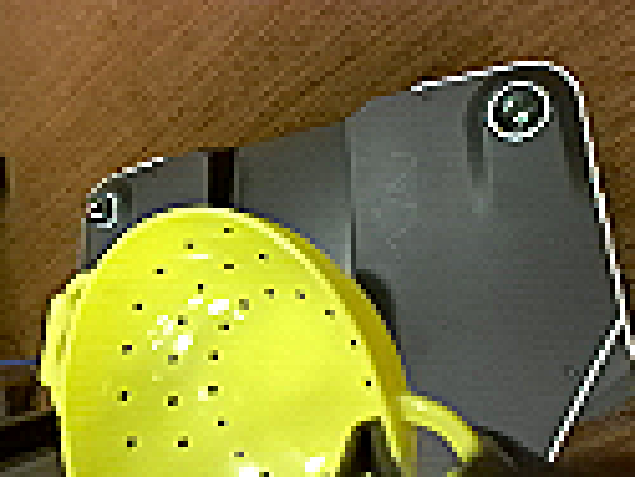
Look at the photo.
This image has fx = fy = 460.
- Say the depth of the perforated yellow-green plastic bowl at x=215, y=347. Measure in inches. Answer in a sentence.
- The perforated yellow-green plastic bowl at x=215, y=347 lies at roughly 6.8 in from the camera.
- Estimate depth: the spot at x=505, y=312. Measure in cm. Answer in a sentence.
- The spot at x=505, y=312 appears at a camera distance of 39.0 cm.
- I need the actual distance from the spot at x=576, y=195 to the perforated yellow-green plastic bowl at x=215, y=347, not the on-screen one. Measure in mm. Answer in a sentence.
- The vector from the spot at x=576, y=195 to the perforated yellow-green plastic bowl at x=215, y=347 has a length of 338 mm.
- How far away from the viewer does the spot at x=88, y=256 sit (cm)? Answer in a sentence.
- In this image, the depth of the spot at x=88, y=256 is roughly 67.5 cm.
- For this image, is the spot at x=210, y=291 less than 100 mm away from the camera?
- No
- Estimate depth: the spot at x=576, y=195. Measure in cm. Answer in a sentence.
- From the lens, the spot at x=576, y=195 is about 37.7 cm away.
